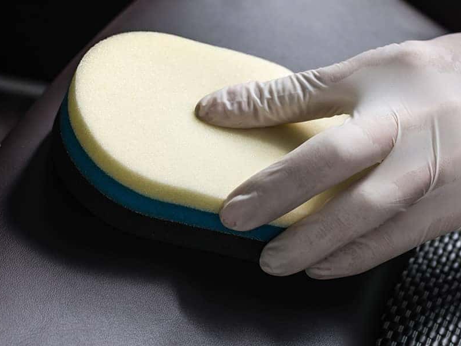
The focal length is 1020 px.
(1) Determine whether the sponge at column 168, row 136 is positioned at a distance of less than 20 centimetres from the camera. True or false?
Solution: false
(2) Along the viewing direction, how far away is the surface at column 131, row 148? Give it in centimeters. A rough figure will do. Leave out the unit.
Solution: 41
(3) So how far away from us is the surface at column 457, row 260 in this picture? Give it in centimeters. A rough figure will do. Leave out the unit.
Solution: 48
(4) How much distance separates the camera from the surface at column 322, row 256? Give it in centimeters. A rough figure will do. Leave out the unit.
Solution: 43
(5) Find the distance between the surface at column 131, row 148 and the sponge at column 168, row 136. Give it in centimeters. A rough figure will do. Leave out the unit.
Solution: 2
